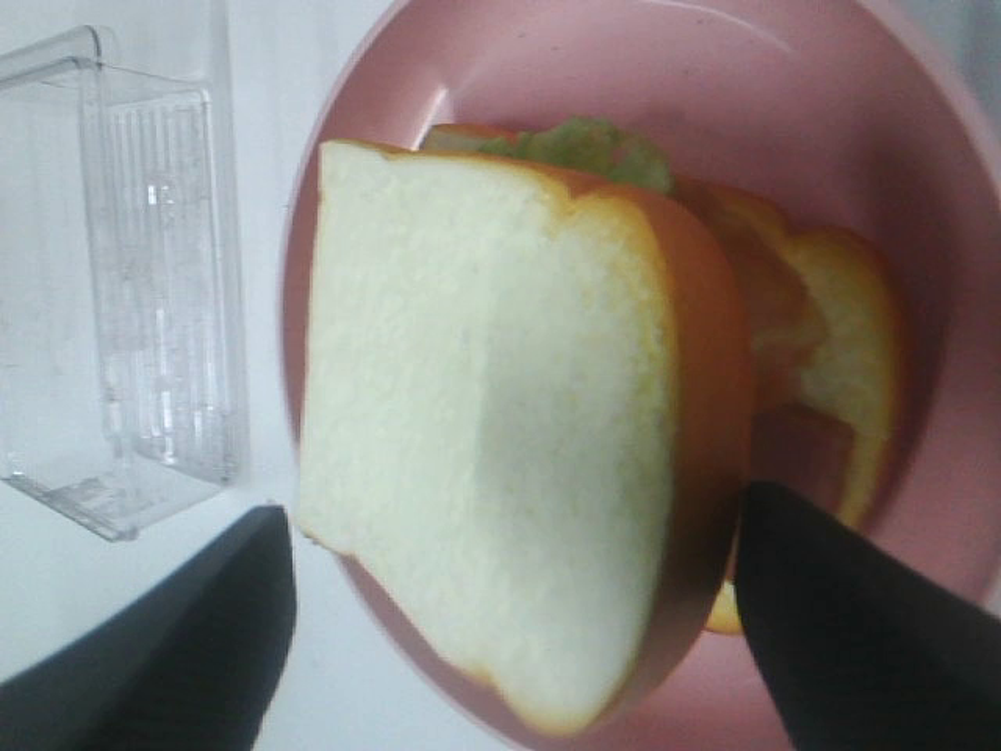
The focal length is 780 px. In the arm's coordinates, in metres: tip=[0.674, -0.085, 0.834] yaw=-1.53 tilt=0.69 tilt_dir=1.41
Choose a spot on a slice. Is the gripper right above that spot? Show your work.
Slice: pixel (526, 415)
Spot straight below the gripper: (501, 551)
Error right in the picture ≈ 0.009 m
Error up in the picture ≈ 0.026 m
Picture right, in the arm's axes = (cos(yaw), sin(yaw)) = (cos(-1.53), sin(-1.53)) = (0.041, -0.999)
Picture up, in the arm's axes = (-sin(yaw), cos(yaw)) = (0.999, 0.041)
Move = error right × picture right + error up × picture up = 0.009 × (0.041, -0.999) + 0.026 × (0.999, 0.041) = (0.026, -0.008) m
Target = tip + move = (0.674, -0.085) + (0.026, -0.008) = (0.700, -0.093) m
Distance to move = √(0.026² + (-0.008)²) = 0.027 m
Lined up (within 0.02 m)? 0.027 ≥ 0.02, so no
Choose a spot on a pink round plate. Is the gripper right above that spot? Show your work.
Pink round plate: pixel (821, 108)
Spot straight below the gripper: (501, 551)
Error right in the picture ≈ 0.014 m
Error up in the picture ≈ 0.069 m
Picture right, in the arm's axes = (cos(yaw), sin(yaw)) = (cos(-1.53), sin(-1.53)) = (0.041, -0.999)
Picture up, in the arm's axes = (-sin(yaw), cos(yaw)) = (0.999, 0.041)
Move = error right × picture right + error up × picture up = 0.014 × (0.041, -0.999) + 0.069 × (0.999, 0.041) = (0.070, -0.011) m
Target = tip + move = (0.674, -0.085) + (0.070, -0.011) = (0.744, -0.096) m
Distance to move = √(0.070² + (-0.011)²) = 0.071 m
Lined up (within 0.02 m)? 0.071 ≥ 0.02, so no
